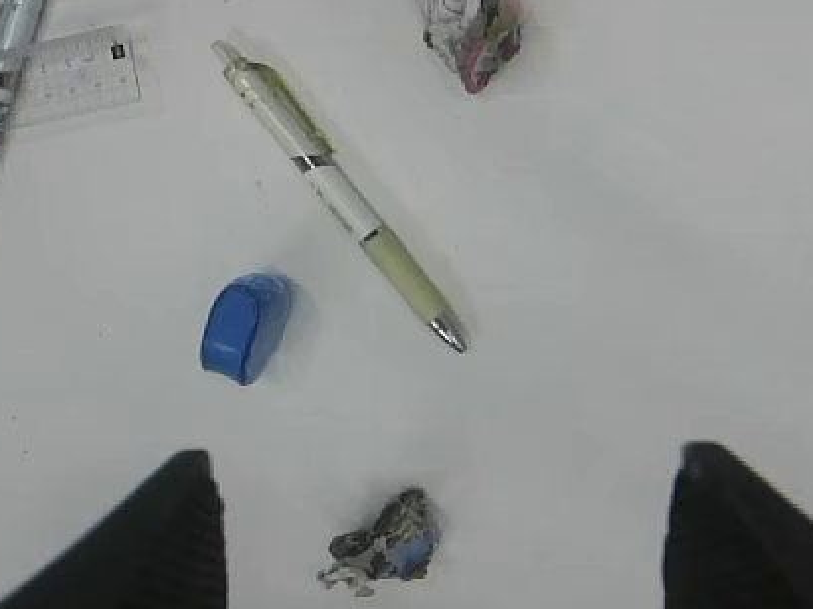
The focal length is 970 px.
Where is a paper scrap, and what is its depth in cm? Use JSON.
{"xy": [388, 546], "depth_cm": 34.4}
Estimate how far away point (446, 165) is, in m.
0.362
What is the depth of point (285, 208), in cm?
37.1
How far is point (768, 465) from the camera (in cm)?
34.8
